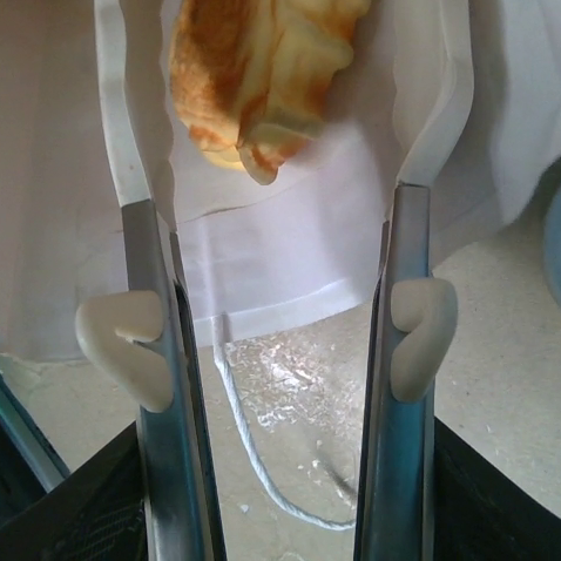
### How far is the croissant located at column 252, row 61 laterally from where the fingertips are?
Left by 1.0 cm.

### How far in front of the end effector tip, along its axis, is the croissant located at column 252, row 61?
8.3 cm.

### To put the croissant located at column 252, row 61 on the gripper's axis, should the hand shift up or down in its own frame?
Up.

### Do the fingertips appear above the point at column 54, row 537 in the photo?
Yes.

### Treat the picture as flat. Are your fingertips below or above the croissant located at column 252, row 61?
Below.

